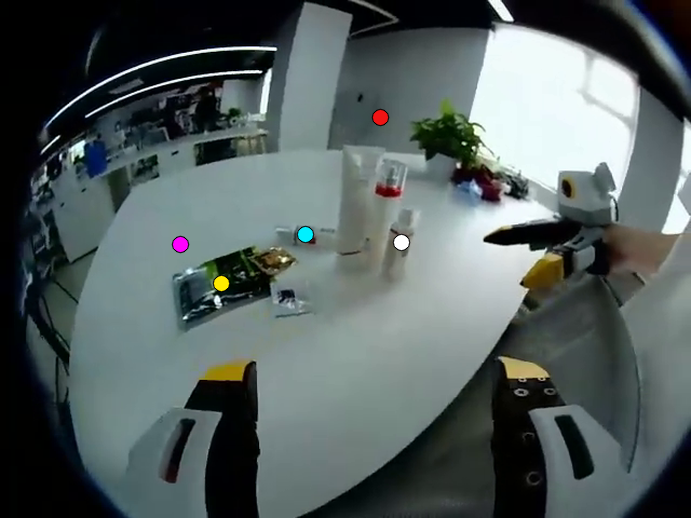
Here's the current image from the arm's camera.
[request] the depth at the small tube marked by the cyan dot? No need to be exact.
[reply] Estimated at 37cm.
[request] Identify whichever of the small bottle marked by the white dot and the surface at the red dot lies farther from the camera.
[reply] The surface at the red dot is deeper.
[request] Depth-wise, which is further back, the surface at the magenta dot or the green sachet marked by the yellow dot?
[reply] Looks like the surface at the magenta dot.
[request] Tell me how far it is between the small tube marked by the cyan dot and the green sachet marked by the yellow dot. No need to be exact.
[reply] About 16cm, straight-line.
